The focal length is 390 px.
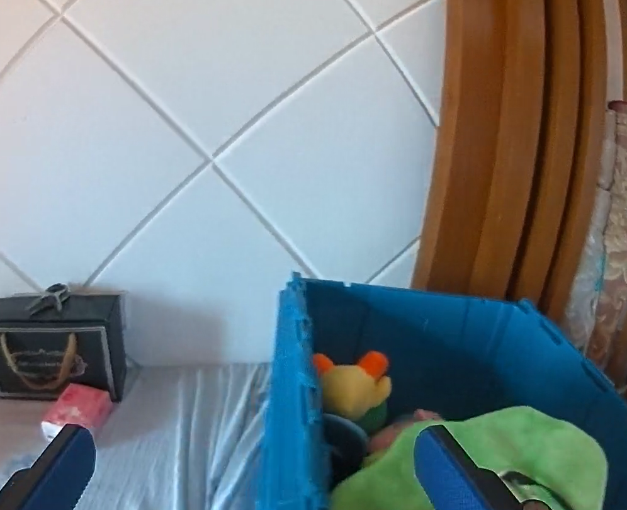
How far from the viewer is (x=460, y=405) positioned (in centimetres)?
60.7

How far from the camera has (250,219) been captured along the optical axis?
0.68m

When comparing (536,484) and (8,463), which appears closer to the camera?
(536,484)

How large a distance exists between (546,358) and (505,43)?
0.58 meters

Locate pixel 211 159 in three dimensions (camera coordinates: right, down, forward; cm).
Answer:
(-16.7, -16.4, 62.3)

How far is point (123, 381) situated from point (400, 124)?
0.72m

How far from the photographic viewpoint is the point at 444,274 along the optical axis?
2.464 feet

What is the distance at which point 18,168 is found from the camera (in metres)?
0.50

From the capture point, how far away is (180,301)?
2.270 feet

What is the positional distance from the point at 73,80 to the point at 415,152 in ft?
2.07

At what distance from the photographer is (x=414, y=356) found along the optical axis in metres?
0.57

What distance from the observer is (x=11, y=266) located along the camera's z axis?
55.0cm

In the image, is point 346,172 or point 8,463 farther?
point 346,172

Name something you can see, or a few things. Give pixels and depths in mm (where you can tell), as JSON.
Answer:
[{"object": "black gift box", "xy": [51, 347], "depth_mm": 529}, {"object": "bright green plush", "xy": [501, 463], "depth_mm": 210}, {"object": "blue plastic crate", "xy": [294, 451]}, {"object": "pink tissue pack", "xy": [77, 403], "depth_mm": 522}]

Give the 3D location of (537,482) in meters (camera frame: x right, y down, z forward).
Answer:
(0.155, 0.139, 0.191)

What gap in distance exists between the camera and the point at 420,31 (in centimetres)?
64.6

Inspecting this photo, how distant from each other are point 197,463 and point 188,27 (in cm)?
69.9

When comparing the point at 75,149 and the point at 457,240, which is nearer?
the point at 75,149
